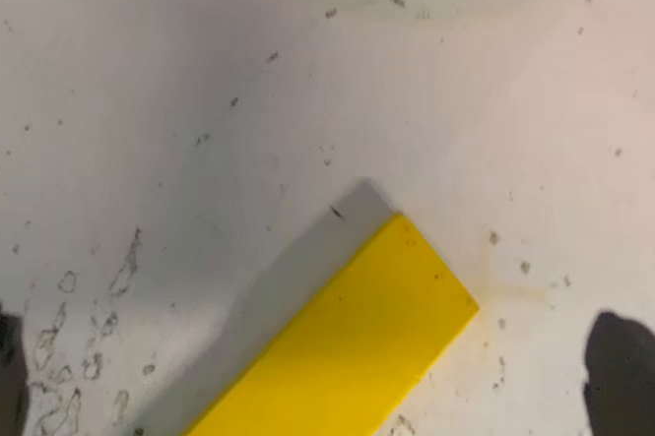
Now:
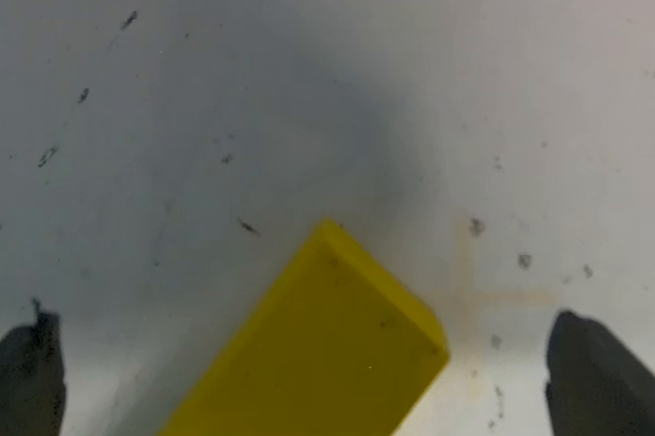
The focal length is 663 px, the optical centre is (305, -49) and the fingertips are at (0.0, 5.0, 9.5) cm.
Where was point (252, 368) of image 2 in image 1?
[336, 303]
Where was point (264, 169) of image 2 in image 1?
[352, 174]
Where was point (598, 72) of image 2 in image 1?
[579, 145]
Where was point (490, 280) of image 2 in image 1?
[500, 278]
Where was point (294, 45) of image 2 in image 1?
[381, 93]
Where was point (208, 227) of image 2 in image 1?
[309, 208]
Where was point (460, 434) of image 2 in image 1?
[473, 390]
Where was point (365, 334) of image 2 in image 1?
[419, 289]
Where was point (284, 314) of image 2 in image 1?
[363, 267]
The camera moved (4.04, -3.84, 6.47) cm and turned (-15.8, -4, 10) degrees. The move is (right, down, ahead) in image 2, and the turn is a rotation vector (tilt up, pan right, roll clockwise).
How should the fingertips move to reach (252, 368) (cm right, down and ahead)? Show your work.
Match in image 1: (336, 303)
Lens distortion: small
Corrected for the turn = (336, 303) rotated by (15.8, 4, -10) degrees = (418, 83)
Disparity in y = 83 − 368 = -285 px
Pixels from centre = 83 − (-49) = 132 px
Depth = (focal length × move down − pixels from centre × move ahead) ÷ disparity = (663 × (-3.84) − 132 × 6.47) ÷ (-285) = (-2545.92 − 854.04) ÷ (-285) = -3399.96 ÷ (-285) = 11.9 cm
Right of the camera ≈ -0.9 cm
Down from the camera ≈ 7.0 cm
From the fingertips = (right, down, depth) − fingertips = (-0.9, 7.0, 11.9) − (0.0, 5.0, 9.5) = (-0.9, 2.0, 2.4) cm
Between the fingers? no
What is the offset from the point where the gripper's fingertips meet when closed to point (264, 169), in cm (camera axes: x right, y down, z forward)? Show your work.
Match in image 1: (352, 174)
Lens distortion: small
Corrected for the turn = (352, 174) rotated by (15.8, 4, -10) degrees = (416, -30)
Disparity in y = -30 − 169 = -199 px
Pixels from centre = -30 − (-49) = 19 px
Depth = (focal length × move down − pixels from centre × move ahead) ÷ disparity = (663 × (-3.84) − 19 × 6.47) ÷ (-199) = (-2545.92 − 122.93) ÷ (-199) = -2668.85 ÷ (-199) = 13.4 cm
Right of the camera ≈ -0.8 cm
Down from the camera ≈ 4.1 cm
From the fingertips = (right, down, depth) − fingertips = (-0.8, 4.1, 13.4) − (0.0, 5.0, 9.5) = (-0.8, -0.9, 3.9) cm
Between the fingers? no
